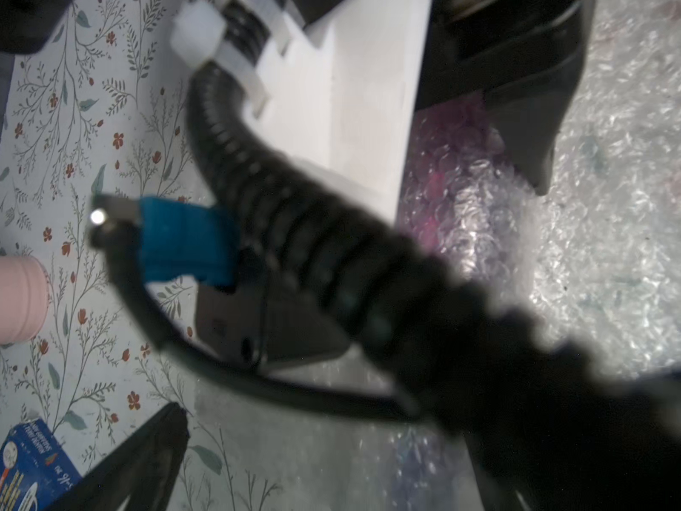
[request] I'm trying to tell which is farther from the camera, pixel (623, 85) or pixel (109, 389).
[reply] Pixel (109, 389)
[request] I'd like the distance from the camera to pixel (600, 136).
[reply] About 6 in
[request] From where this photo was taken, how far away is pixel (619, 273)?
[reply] About 6 in
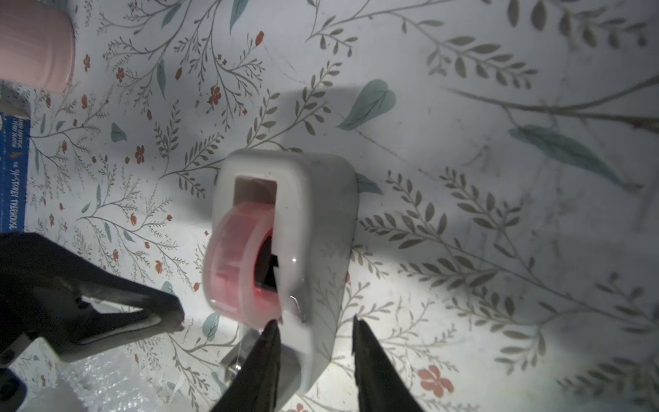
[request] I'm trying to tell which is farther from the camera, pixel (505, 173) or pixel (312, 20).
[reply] Pixel (312, 20)
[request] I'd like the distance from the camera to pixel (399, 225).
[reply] About 5 in
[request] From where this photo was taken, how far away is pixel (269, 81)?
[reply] About 6 in
